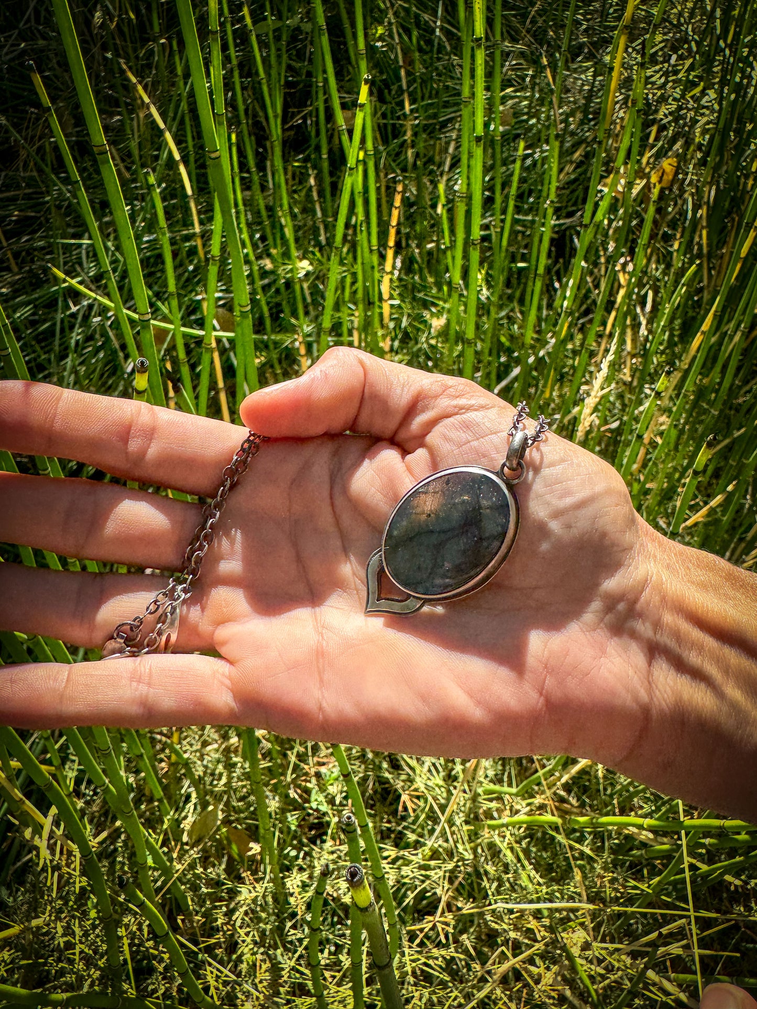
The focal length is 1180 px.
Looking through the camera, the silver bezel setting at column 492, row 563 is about 27.3 cm away.
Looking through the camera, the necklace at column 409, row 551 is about 27.9 cm away.
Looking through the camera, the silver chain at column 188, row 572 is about 28.7 cm away.
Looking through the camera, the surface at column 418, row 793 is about 33.0 cm away.
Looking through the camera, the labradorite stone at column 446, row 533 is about 27.7 cm away.
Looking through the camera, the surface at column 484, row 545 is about 27.4 cm away.
